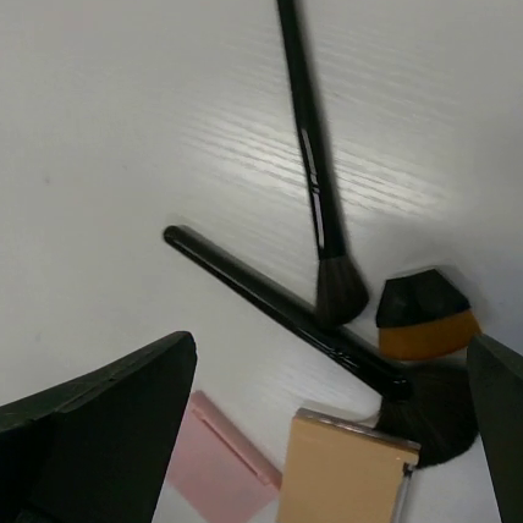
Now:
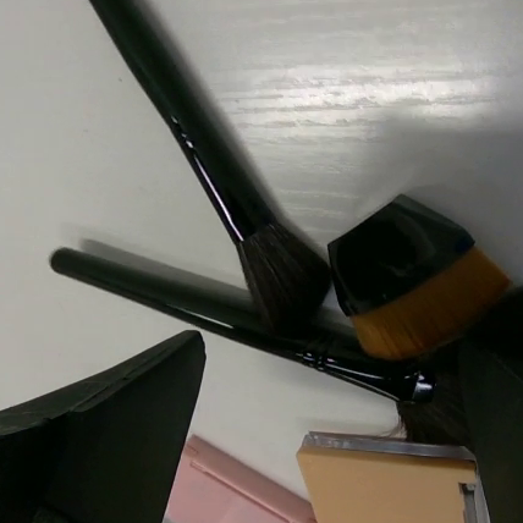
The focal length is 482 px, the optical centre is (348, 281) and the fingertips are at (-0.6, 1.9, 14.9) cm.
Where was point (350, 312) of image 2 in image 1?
[380, 325]
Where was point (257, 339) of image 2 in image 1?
[303, 331]
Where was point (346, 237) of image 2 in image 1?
[396, 280]
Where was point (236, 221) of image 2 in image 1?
[327, 246]
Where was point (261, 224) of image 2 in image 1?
[340, 253]
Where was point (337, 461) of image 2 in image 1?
[320, 430]
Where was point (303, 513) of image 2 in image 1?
[269, 470]
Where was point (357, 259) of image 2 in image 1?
[401, 295]
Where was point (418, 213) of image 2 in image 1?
[442, 282]
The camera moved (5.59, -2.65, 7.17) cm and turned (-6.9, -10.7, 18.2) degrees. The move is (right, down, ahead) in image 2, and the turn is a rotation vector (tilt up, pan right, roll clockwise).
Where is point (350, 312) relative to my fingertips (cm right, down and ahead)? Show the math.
Match in image 1: (380, 325)
Lens distortion: small
With the camera's turn undone = (380, 325) rotated by (6.9, 10.7, -18.2) degrees = (474, 241)
Shift in x = 474 - 350 = 124 px
Pixels from centre = 474 - 348 = 126 px
Depth = (focal length * move right - pixels from centre * move ahead) / shift = (482 * 5.59 - 126 * 7.17) / 124 = (2694.38 - 903.42) / 124 = 1790.96 / 124 = 14.4 cm
Right of the camera = (x - centre x) * depth / focal length = (350 - 348) * 14.4 / 482 = 0.1 cm
Down from the camera = (y - centre y) * depth / focal length = (312 - 281) * 14.4 / 482 = 0.9 cm
From the fingertips = (right, down, depth) - fingertips = (0.1, 0.9, 14.4) - (-0.6, 1.9, 14.9) = (0.7, -1.0, -0.5) cm
Between the fingers? maybe
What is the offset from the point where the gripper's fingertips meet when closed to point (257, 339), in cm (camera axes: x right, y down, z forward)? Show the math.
Match in image 1: (303, 331)
Lens distortion: small
With the camera's turn undone = (303, 331) rotated by (6.9, 10.7, -18.2) degrees = (401, 271)
Shift in x = 401 - 257 = 144 px
Pixels from centre = 401 - 348 = 53 px
Depth = (focal length * move right - pixels from centre * move ahead) / shift = (482 * 5.59 - 53 * 7.17) / 144 = (2694.38 - 380.01) / 144 = 2314.37 / 144 = 16.1 cm
Right of the camera = (x - centre x) * depth / focal length = (257 - 348) * 16.1 / 482 = -3.0 cm
Down from the camera = (y - centre y) * depth / focal length = (339 - 281) * 16.1 / 482 = 1.9 cm
From the fingertips = (right, down, depth) - fingertips = (-3.0, 1.9, 16.1) - (-0.6, 1.9, 14.9) = (-2.4, 0.0, 1.2) cm
Between the fingers? maybe
